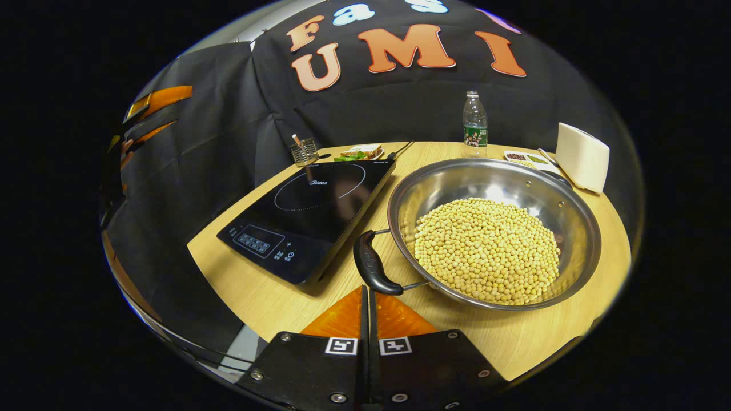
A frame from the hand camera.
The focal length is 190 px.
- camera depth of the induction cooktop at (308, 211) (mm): 262
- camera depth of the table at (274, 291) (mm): 201
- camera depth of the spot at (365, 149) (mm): 512
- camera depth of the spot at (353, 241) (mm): 260
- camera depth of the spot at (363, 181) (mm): 313
